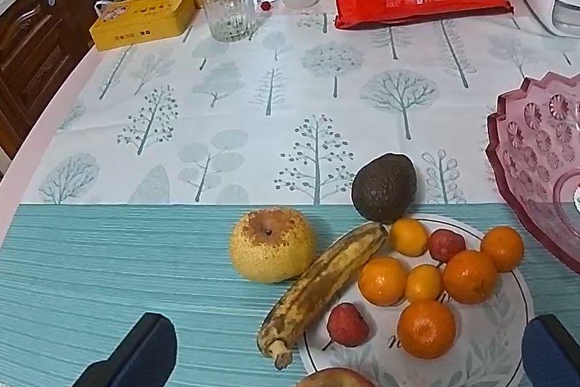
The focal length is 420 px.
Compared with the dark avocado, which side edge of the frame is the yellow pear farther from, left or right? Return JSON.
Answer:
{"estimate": "right"}
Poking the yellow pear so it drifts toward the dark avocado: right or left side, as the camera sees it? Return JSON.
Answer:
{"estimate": "left"}
